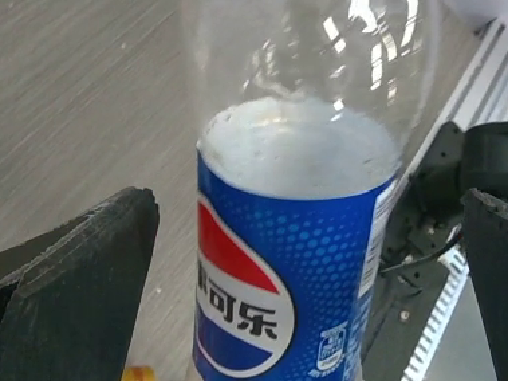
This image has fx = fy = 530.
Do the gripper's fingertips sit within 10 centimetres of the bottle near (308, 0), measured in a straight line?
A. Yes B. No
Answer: A.
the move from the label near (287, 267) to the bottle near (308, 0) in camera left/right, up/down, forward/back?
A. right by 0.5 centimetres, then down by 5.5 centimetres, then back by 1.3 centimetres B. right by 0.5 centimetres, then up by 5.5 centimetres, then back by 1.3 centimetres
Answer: B.
